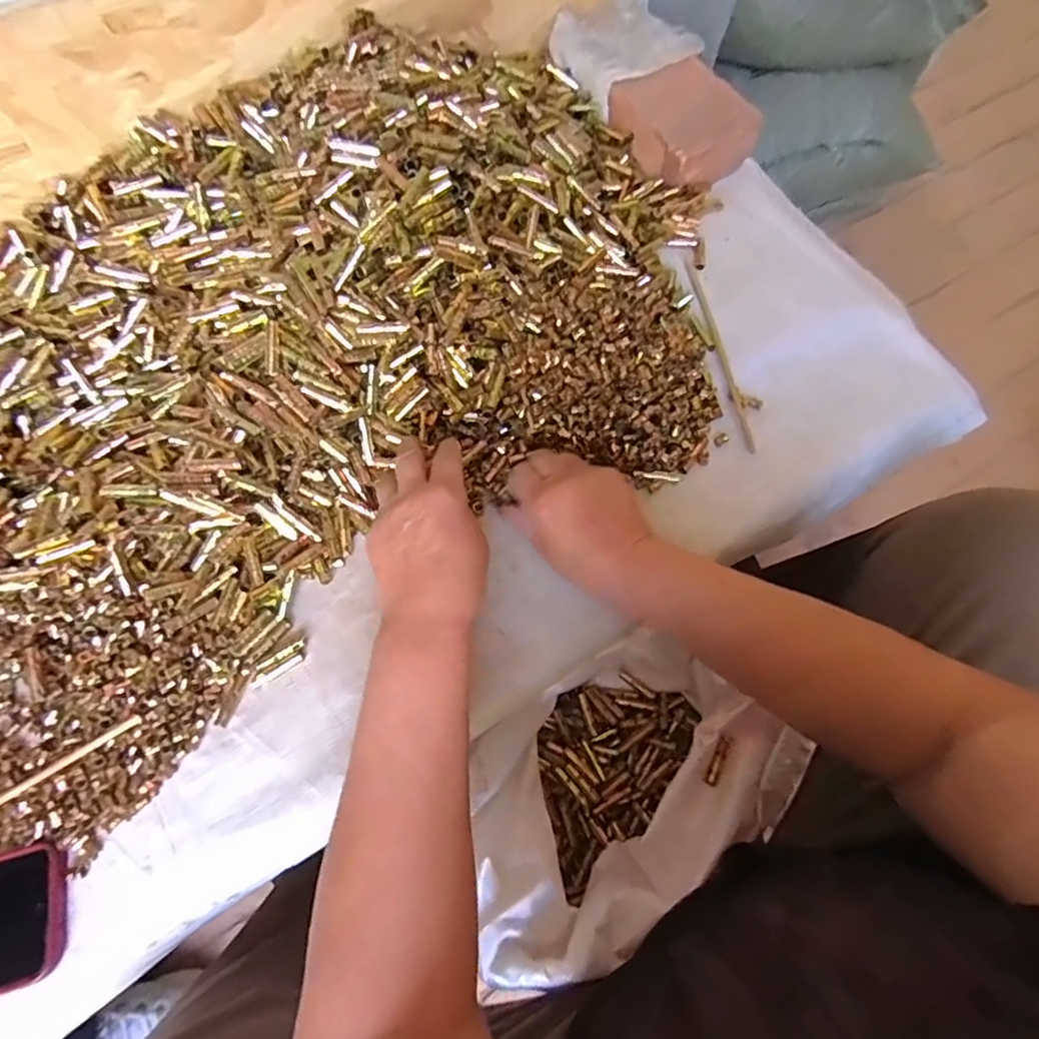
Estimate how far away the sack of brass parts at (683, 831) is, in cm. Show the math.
Edge pixels: (484, 1000), (793, 730)
True size ≈ 35.3 cm
Size in the image = √((793 − 484)² + (1000 − 730)²) = 410 px
Focal length ≈ 590 px
Distance from the camera = focal length × true size ÷ size in the image = 590 × 35.3 ÷ 410 = 50.8 cm
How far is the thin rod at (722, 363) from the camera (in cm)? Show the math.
Edge pixels: (688, 252), (752, 453)
True size ≈ 19.6 cm
Size in the image = √((752 − 688)² + (453 − 252)²) = 211 px
Distance from the camera = focal length × true size ÷ size in the image = 590 × 19.6 ÷ 211 = 54.8 cm
